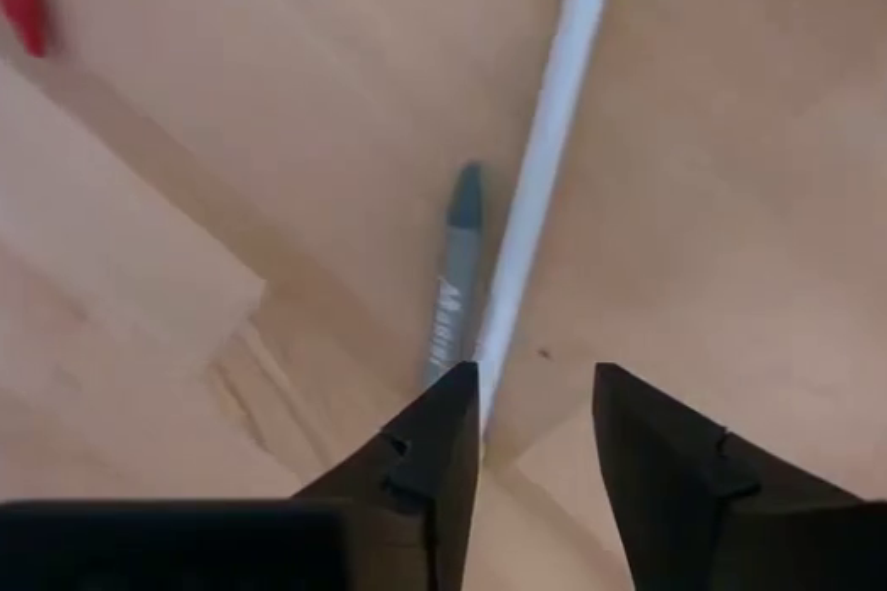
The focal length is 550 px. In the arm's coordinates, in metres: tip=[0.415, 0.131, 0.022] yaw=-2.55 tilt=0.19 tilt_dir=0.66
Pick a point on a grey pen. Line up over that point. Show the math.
Grey pen: pixel (449, 303)
Spot straight below the gripper: (553, 329)
Offset right in the picture ≈ -0.025 m
Offset up in the picture ≈ 0.005 m
Picture right, in the arm's axes = (cos(yaw), sin(yaw)) = (cos(-2.55), sin(-2.55)) = (-0.830, -0.558)
Picture up, in the arm's axes = (-sin(yaw), cos(yaw)) = (0.558, -0.830)
Move = offset right × picture right + offset up × picture up = -0.025 × (-0.830, -0.558) + 0.005 × (0.558, -0.830) = (0.024, 0.010) m
New position = tip + move = (0.415, 0.131) + (0.024, 0.010) = (0.439, 0.141) m
Length of the move = √(0.024² + 0.010²) = 0.026 m
Lined up before the move (within 0.02 m)? 0.026 ≥ 0.02, so no
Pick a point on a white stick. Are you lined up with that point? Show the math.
White stick: pixel (535, 183)
Spot straight below the gripper: (553, 329)
Offset right in the picture ≈ -0.005 m
Offset up in the picture ≈ 0.036 m
Picture right, in the arm's axes = (cos(yaw), sin(yaw)) = (cos(-2.55), sin(-2.55)) = (-0.830, -0.558)
Picture up, in the arm's axes = (-sin(yaw), cos(yaw)) = (0.558, -0.830)
Move = offset right × picture right + offset up × picture up = -0.005 × (-0.830, -0.558) + 0.036 × (0.558, -0.830) = (0.024, -0.027) m
New position = tip + move = (0.415, 0.131) + (0.024, -0.027) = (0.439, 0.104) m
Length of the move = √(0.024² + (-0.027)²) = 0.036 m
Lined up (within 0.02 m)? 0.036 ≥ 0.02, so no
